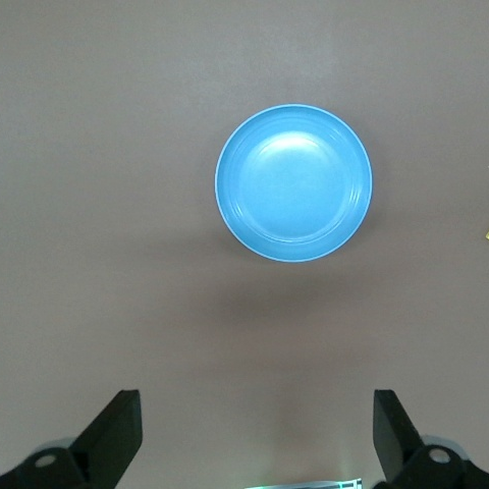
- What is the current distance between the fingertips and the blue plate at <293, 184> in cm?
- 38.0 centimeters
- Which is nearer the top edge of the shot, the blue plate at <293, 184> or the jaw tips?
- the blue plate at <293, 184>
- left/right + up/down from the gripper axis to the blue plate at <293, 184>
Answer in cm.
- 2.3 centimeters to the right, 11.4 centimeters up
